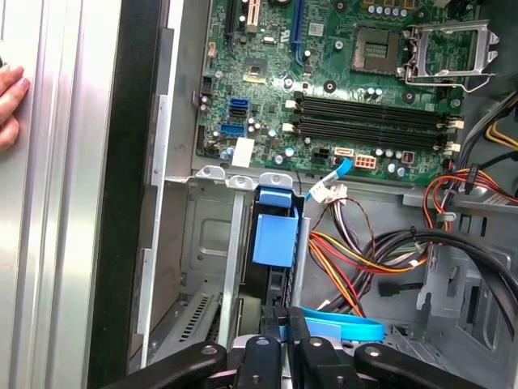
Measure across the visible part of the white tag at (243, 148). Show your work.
Real size ≈ 2.3 cm
Edge pixels: (240, 166), (246, 138)
Size in pixels = √((246 - 240)² + (166 - 138)²) = 29 px
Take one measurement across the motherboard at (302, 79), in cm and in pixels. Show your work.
Real size ≈ 24.6 cm
Edge pixels: (203, 70), (463, 94)
Size in pixels = √((463 - 203)² + (94 - 70)²) = 261 px
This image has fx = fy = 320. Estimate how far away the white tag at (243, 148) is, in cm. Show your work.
Distance = focal length · real size / size in pixels = 320 · 2.3 / 29 = 25.4 cm
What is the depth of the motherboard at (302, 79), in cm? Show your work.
Distance = focal length · real size / size in pixels = 320 · 24.6 / 261 = 30.2 cm
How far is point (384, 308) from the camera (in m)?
0.328
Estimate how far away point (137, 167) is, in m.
0.152
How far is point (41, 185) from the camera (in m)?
0.333
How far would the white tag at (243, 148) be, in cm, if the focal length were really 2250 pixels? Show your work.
Distance = focal length · real size / size in pixels = 2250 · 2.3 / 29 = 178.4 cm
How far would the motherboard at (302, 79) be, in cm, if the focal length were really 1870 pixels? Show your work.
Distance = focal length · real size / size in pixels = 1870 · 24.6 / 261 = 176.3 cm
